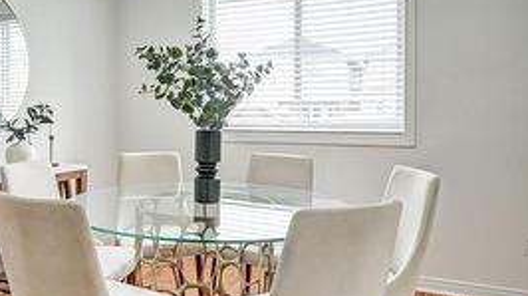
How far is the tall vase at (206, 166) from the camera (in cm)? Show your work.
Edges: (208, 128), (207, 204)
Physical span: about 36.1 cm
Span in pixels = sqrt((208 - 207)^2 + (204 - 128)^2) = 76 px
Focal length: about 490 px
Depth = focal length * physical span / span in pixels = 490 * 36.1 / 76 = 232.8 cm
